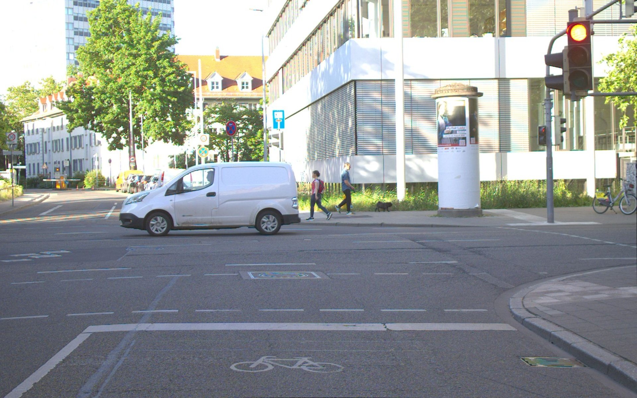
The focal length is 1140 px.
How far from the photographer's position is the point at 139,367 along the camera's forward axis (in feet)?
29.8

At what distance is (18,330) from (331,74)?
1819 inches

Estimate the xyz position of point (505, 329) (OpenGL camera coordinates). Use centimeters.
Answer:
(190, -135, -1147)

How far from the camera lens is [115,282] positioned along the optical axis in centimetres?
1619

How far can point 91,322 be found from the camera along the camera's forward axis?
12.1 m

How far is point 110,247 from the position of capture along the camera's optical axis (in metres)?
24.0

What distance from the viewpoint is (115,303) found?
13.7 m

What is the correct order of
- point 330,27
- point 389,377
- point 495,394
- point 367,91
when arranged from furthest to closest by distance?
point 330,27
point 367,91
point 389,377
point 495,394

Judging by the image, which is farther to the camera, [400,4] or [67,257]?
[400,4]

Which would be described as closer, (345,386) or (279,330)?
(345,386)

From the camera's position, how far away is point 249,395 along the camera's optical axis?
26.3 ft

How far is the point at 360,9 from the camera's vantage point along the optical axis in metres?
48.2

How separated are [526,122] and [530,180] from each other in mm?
7593

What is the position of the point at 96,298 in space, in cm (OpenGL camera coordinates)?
(-276, -128, -1428)

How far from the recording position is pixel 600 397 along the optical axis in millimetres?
8136

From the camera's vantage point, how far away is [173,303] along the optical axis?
13430mm

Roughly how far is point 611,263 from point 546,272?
2021mm

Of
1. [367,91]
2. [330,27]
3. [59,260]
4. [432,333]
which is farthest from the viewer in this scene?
[330,27]

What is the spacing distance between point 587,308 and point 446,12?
134 feet

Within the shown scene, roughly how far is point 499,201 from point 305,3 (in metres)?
34.5

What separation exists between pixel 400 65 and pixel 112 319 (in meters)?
35.9

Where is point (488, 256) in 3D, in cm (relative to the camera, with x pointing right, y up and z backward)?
(303, -108, -2001)

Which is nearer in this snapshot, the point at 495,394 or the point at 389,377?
the point at 495,394
